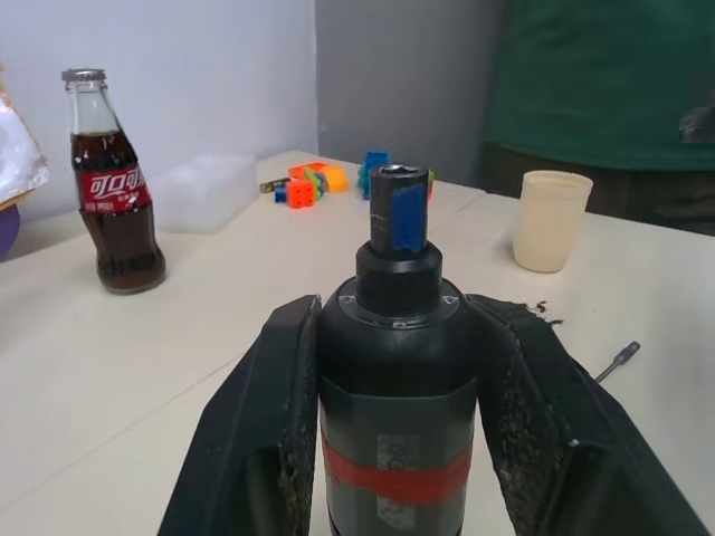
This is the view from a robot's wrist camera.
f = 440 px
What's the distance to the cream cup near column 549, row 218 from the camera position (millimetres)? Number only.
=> 404
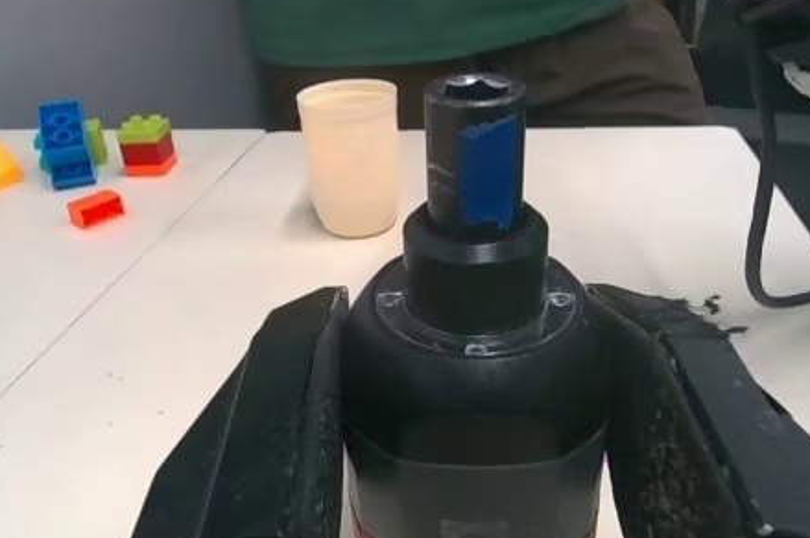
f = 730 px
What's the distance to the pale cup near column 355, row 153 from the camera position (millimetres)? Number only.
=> 434
